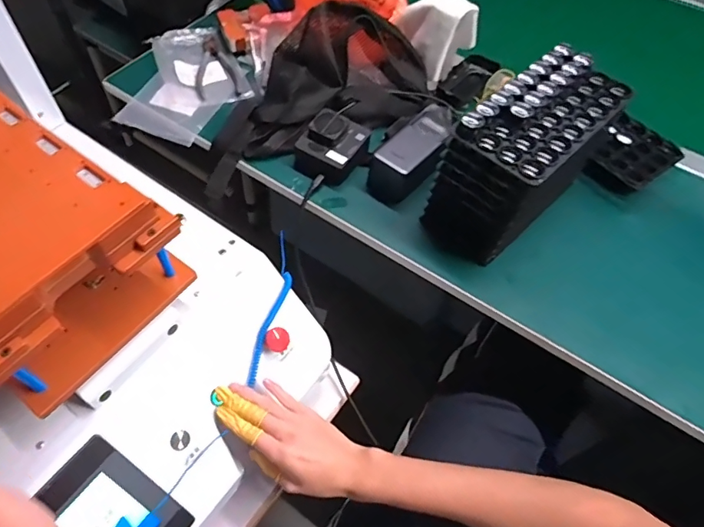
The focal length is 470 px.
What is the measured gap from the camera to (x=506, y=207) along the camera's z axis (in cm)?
48.8

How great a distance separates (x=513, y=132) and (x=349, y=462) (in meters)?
0.374

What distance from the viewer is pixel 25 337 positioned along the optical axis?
33.1cm

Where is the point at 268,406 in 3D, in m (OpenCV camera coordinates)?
(-0.095, 0.159, 0.514)

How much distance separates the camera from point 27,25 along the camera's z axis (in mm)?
1259

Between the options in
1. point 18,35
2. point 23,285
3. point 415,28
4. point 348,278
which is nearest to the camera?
point 23,285

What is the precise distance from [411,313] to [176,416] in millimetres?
797

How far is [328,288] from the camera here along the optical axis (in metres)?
1.242

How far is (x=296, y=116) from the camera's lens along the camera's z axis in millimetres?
633

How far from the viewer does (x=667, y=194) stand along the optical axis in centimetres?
62.9

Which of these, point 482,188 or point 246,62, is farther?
point 246,62

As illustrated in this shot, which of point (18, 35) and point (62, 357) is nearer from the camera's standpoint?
point (62, 357)

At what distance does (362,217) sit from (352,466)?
0.284m

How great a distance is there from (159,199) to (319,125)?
0.223 meters

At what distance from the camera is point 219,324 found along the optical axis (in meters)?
0.525

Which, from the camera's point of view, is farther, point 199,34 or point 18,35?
point 199,34

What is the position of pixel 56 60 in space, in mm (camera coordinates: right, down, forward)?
(-890, -609, 1347)

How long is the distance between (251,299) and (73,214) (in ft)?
0.751

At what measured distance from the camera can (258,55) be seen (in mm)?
703

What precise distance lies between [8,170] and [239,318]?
0.269 meters

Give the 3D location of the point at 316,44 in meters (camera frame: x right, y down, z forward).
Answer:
(-0.050, -0.290, 0.628)

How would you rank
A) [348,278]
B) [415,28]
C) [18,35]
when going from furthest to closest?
[348,278] > [415,28] > [18,35]

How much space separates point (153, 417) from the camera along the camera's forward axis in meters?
0.472
